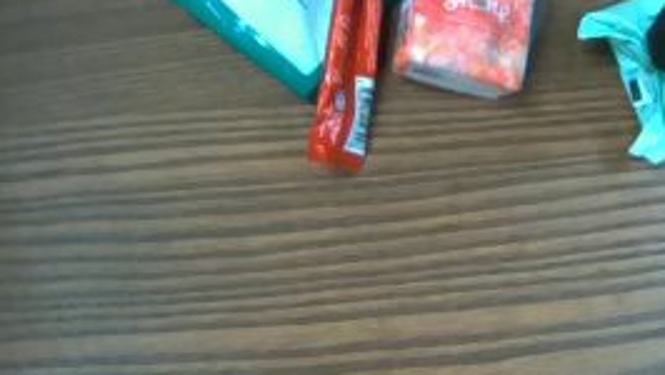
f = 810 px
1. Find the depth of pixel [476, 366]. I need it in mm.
Approximately 350 mm
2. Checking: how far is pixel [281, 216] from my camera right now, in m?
Approximately 0.349 m
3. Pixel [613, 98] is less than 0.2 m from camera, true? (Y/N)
N
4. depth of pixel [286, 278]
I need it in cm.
Approximately 34.5 cm
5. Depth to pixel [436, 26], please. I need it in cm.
Approximately 33.7 cm
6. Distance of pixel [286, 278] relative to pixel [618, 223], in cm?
Approximately 15.4 cm
